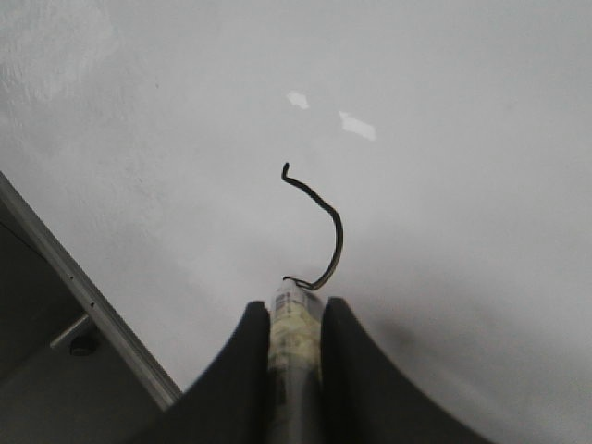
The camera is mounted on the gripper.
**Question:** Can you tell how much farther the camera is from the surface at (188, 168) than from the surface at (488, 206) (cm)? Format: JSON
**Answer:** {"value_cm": 8.9}

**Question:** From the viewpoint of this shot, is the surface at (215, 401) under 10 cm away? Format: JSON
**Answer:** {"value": true}

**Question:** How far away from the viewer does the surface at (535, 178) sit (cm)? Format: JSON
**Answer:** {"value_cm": 14.3}

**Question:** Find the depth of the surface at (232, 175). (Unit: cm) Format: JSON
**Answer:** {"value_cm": 22.2}

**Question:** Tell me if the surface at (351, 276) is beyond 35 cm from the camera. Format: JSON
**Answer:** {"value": false}

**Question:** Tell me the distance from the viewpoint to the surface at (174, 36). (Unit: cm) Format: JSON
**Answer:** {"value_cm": 24.0}

